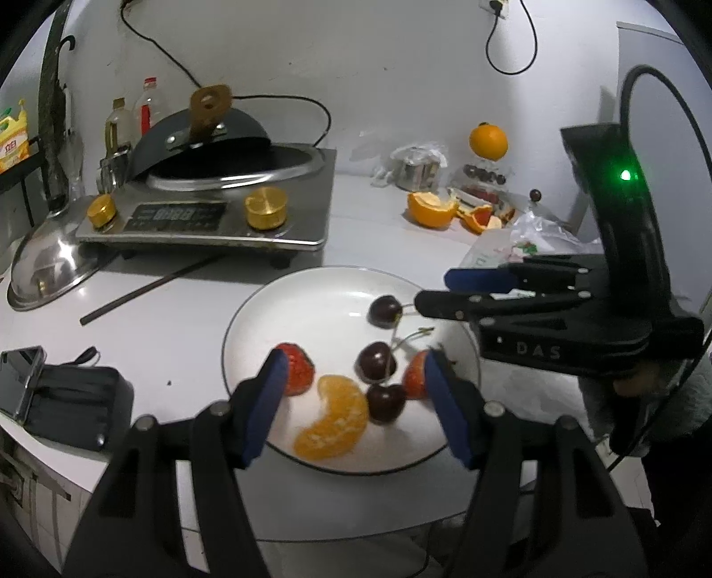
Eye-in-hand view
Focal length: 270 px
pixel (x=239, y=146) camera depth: 14 in.
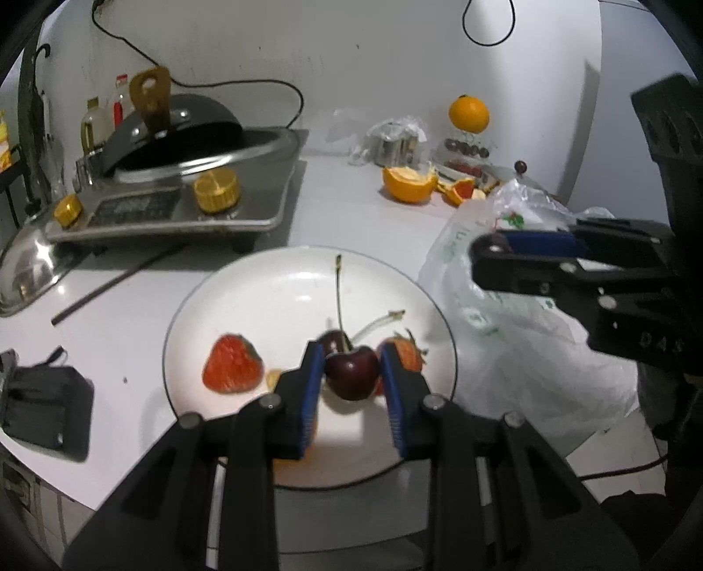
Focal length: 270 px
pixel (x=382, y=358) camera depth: 4 in.
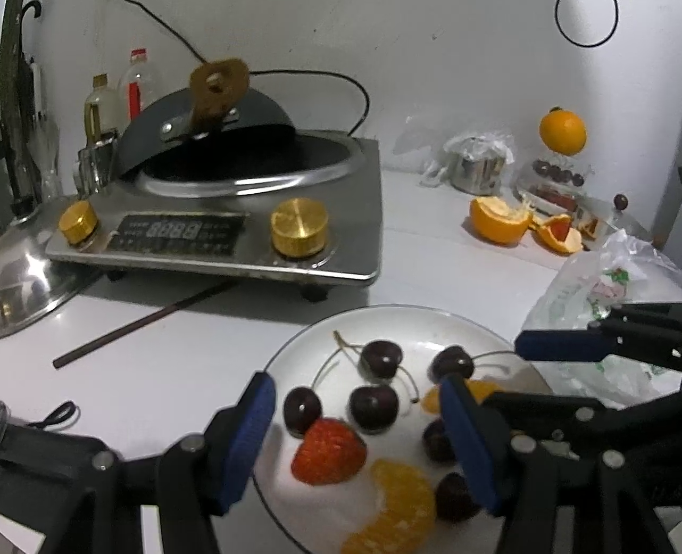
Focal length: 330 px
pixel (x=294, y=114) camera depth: 23 in.
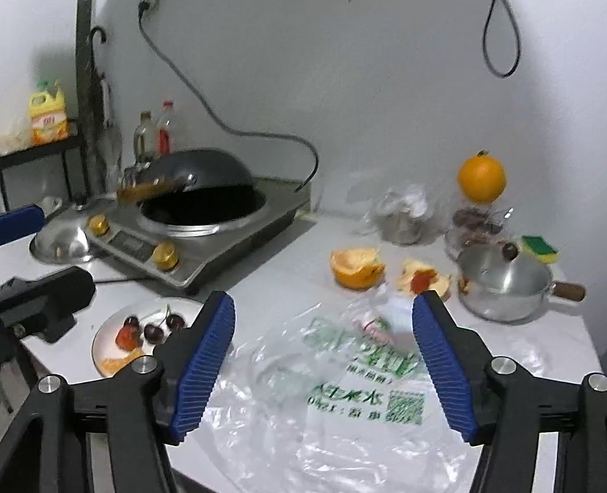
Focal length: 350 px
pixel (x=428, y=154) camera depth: 28 in.
